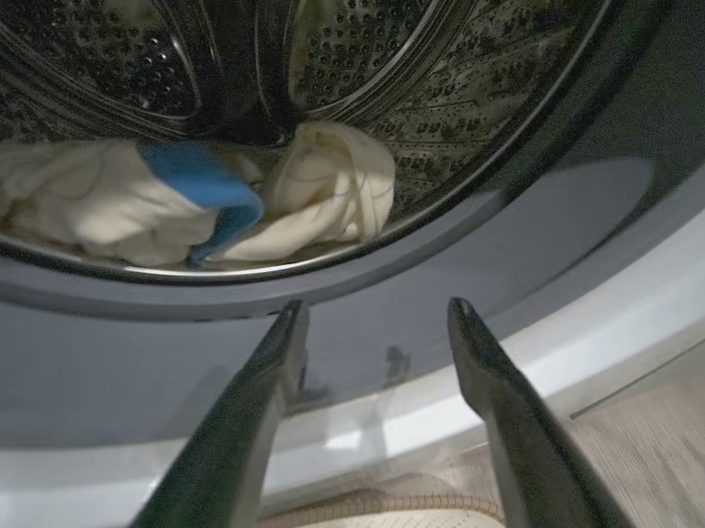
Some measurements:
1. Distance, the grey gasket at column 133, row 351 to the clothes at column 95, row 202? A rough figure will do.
68 mm.
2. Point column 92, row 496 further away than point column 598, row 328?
Yes.
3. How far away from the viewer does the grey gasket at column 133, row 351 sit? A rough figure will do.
169 mm.
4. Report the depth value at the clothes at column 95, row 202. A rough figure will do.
153 mm.
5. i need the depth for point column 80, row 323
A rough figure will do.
164 mm.
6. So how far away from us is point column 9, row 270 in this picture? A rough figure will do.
155 mm.
